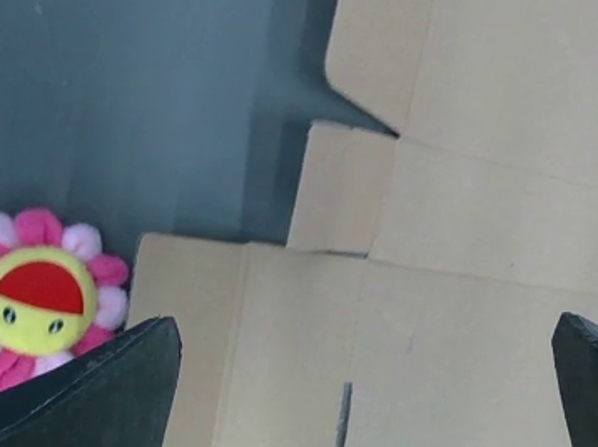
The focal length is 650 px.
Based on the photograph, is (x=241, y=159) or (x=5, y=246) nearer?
(x=5, y=246)

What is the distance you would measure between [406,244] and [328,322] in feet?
0.18

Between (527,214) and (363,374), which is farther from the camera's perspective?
(527,214)

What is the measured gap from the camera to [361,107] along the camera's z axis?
303 millimetres

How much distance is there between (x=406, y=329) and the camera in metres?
0.32

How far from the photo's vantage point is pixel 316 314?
303 mm

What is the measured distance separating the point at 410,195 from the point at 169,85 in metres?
0.12

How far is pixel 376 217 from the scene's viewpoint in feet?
1.02

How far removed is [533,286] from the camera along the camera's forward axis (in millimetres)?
345

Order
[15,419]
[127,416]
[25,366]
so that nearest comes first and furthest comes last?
1. [15,419]
2. [127,416]
3. [25,366]

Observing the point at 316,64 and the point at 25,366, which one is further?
the point at 316,64

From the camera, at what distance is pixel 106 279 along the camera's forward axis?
26.2 centimetres

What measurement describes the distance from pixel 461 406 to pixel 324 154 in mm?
153

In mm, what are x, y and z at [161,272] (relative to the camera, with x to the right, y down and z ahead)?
(-57, 21, 278)

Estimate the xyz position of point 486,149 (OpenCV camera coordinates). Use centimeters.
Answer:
(9.8, -3.9, 33.2)

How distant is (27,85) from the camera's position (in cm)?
25.9

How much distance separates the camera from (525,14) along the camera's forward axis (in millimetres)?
338

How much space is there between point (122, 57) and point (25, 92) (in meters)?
0.04

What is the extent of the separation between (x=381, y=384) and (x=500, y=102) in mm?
157

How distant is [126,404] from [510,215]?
26.3cm

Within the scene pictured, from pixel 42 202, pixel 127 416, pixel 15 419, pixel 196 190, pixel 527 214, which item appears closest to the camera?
pixel 15 419

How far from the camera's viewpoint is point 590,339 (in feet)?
0.40

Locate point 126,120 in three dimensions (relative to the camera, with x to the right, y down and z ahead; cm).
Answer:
(-6.9, -4.1, 27.2)
